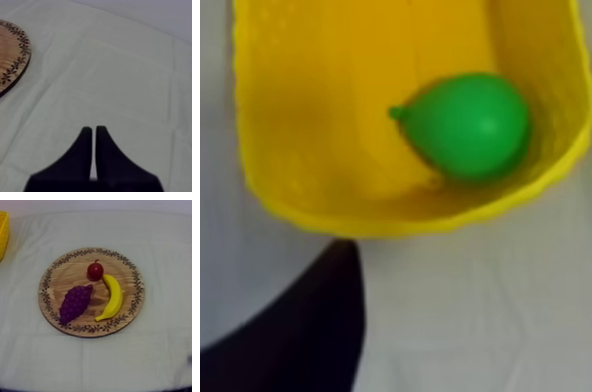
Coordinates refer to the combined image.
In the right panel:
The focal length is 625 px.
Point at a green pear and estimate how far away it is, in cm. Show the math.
Position in the image: (467, 127)
Endpoints: (422, 157), (523, 100)
Size in pixels = √((523 − 422)² + (157 − 100)²) = 116 px
True size ≈ 7.3 cm
Distance = focal length × true size ÷ size in pixels = 625 × 7.3 ÷ 116 = 39.3 cm
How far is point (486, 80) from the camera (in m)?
0.39
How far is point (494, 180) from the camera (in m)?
0.39
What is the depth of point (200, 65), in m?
0.44
